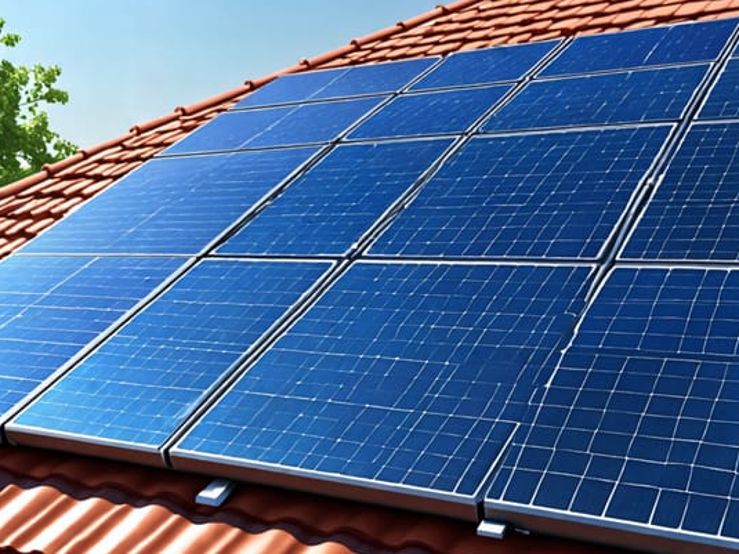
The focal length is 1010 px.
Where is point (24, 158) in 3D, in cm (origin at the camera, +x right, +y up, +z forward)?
(-1084, 373, 3145)

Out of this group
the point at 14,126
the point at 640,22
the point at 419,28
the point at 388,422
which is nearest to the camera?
the point at 388,422

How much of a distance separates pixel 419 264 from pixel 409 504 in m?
1.73

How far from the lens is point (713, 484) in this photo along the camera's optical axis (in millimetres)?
3835

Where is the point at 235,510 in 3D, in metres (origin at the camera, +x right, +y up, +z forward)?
(-0.65, -1.13, 4.92)

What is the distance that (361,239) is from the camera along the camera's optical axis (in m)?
6.25

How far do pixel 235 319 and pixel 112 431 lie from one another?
3.17ft

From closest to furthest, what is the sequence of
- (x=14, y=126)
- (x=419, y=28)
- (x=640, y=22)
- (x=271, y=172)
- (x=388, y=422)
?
(x=388, y=422), (x=271, y=172), (x=640, y=22), (x=419, y=28), (x=14, y=126)

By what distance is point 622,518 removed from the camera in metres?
3.86

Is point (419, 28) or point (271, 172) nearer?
point (271, 172)

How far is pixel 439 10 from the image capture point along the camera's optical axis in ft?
40.9

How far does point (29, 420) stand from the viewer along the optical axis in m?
5.66

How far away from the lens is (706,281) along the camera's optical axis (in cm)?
491

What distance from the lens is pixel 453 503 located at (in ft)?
13.9

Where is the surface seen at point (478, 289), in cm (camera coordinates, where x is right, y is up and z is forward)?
(58, -7, 540)

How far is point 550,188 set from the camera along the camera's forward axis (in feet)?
20.1

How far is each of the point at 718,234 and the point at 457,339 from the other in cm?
146

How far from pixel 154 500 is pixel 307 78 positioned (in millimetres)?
6229

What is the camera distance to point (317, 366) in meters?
5.20

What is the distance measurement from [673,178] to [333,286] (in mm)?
2049

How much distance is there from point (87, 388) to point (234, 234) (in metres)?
1.67

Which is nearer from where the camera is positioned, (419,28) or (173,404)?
(173,404)
